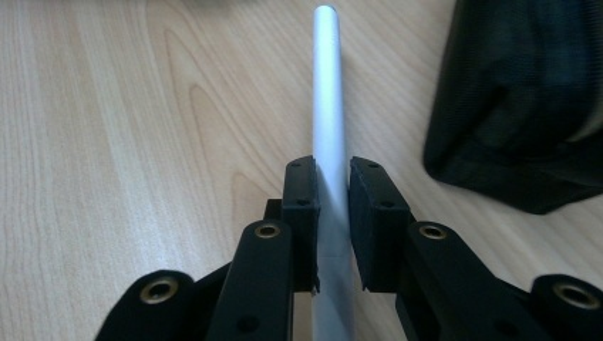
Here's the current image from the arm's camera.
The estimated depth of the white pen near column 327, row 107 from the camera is 12.0 cm.
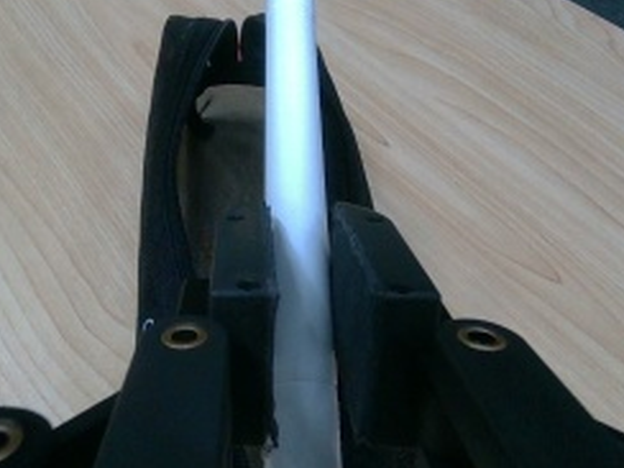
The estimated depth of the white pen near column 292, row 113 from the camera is 11.8 cm.
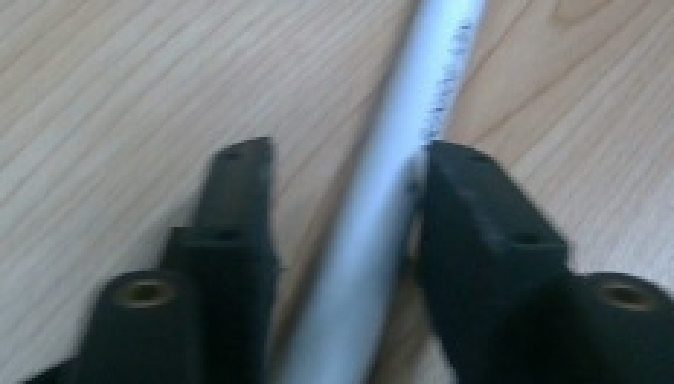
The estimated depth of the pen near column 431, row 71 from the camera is 11.1 cm.
